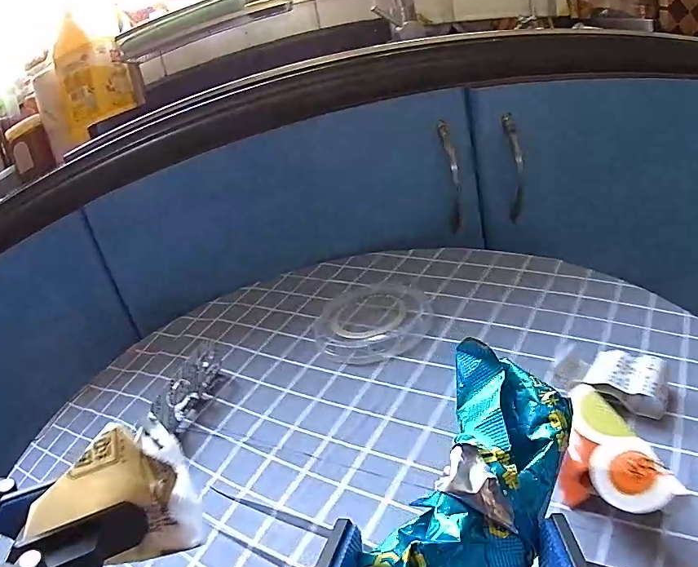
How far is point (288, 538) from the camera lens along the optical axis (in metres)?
0.226

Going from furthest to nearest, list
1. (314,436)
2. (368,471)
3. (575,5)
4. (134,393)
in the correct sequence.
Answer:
1. (575,5)
2. (134,393)
3. (314,436)
4. (368,471)

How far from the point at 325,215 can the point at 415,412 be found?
0.251 metres

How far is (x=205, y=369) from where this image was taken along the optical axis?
37.6 centimetres

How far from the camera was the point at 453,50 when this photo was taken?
17.14 inches

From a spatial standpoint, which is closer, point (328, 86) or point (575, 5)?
point (328, 86)

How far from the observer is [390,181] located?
18.70 inches

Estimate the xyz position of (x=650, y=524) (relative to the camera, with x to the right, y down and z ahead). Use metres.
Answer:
(0.133, 0.104, 0.175)

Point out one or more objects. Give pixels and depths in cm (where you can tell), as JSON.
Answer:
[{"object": "silver foil scrap", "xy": [190, 392], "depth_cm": 35.1}, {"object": "crinkled teal foil bag", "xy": [483, 499], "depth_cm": 10.4}, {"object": "clear plastic lid", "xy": [377, 320]}, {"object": "white printed packet", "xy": [622, 377], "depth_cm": 23.8}]

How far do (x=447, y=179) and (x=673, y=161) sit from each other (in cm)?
28.1

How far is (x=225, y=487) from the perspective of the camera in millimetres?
267

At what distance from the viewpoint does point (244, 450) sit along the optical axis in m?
0.292

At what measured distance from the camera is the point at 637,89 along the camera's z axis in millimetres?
453

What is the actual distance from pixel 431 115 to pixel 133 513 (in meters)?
0.410

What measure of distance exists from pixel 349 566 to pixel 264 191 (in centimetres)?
40.1

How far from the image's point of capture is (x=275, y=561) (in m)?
0.215

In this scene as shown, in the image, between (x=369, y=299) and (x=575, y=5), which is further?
(x=575, y=5)

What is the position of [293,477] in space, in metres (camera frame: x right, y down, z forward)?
(-0.033, 0.105, 0.262)
